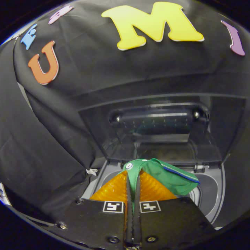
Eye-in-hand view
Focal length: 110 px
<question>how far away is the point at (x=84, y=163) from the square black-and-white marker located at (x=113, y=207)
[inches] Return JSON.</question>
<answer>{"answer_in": 42.9}</answer>
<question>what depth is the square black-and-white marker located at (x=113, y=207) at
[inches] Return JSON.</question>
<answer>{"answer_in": 2.4}</answer>
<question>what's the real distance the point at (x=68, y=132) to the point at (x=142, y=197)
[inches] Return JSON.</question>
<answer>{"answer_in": 34.5}</answer>
